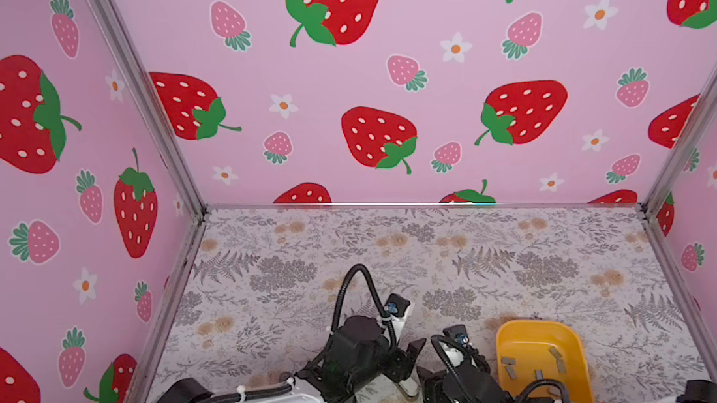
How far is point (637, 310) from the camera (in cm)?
104.0
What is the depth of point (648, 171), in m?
1.194
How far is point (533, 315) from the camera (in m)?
1.036
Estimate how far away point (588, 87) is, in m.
1.025
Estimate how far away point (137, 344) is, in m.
1.019
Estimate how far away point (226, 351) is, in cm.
98.3
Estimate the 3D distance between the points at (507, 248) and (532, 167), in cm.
21.9
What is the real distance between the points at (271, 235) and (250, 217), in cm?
8.7
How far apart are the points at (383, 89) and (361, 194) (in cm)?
31.6
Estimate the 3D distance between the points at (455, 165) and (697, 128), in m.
0.542
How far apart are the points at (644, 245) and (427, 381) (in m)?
0.720
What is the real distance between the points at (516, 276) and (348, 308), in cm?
39.3
